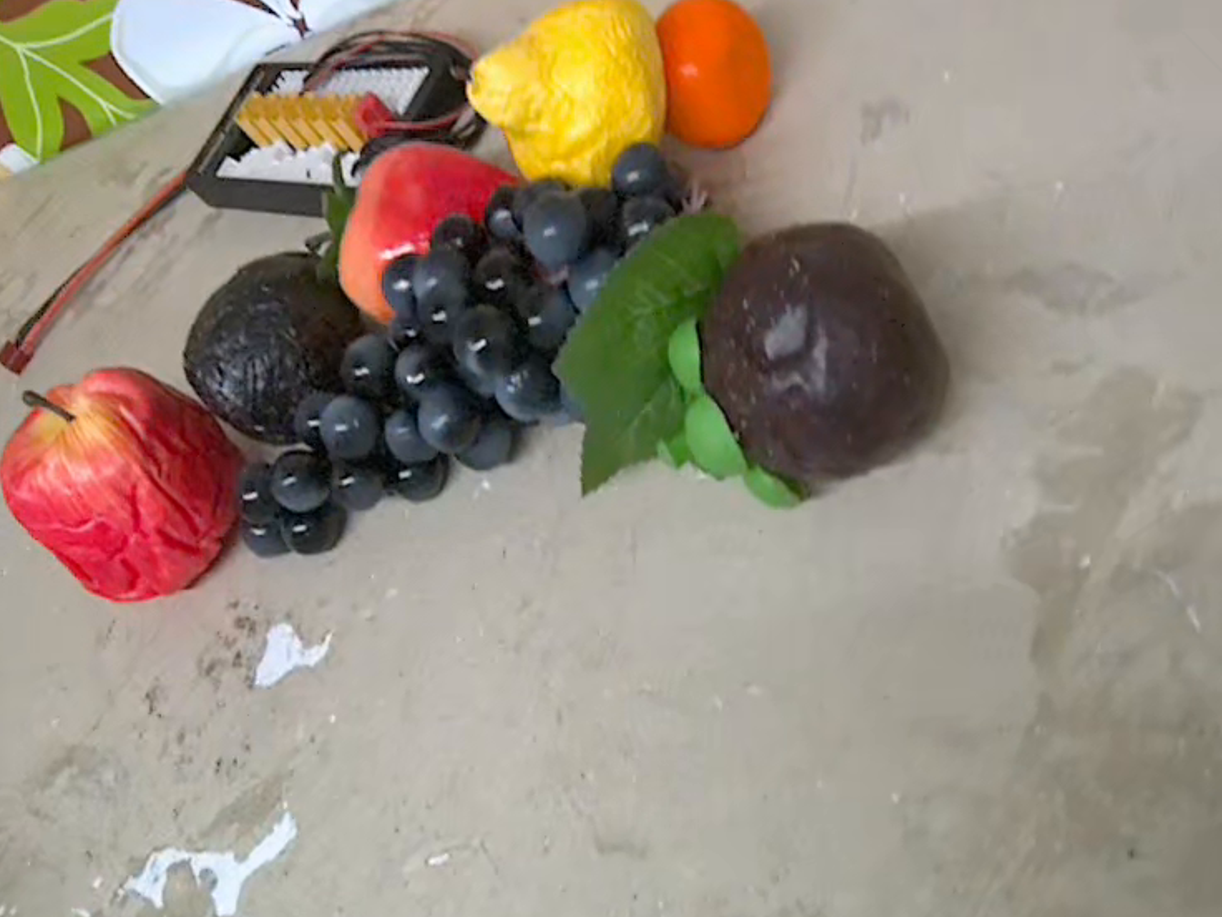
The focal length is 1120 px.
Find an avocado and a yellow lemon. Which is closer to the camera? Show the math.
Avocado: at (269, 338), depth ≈ 36.3 cm
Yellow lemon: at (568, 82), depth ≈ 32.2 cm
Compare the depths: 32.2 < 36.3
Closer to the camera: yellow lemon
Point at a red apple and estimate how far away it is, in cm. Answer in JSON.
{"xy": [113, 462], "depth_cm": 35.7}
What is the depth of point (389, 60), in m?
0.473
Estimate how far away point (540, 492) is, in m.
0.346
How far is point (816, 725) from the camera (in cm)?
26.9
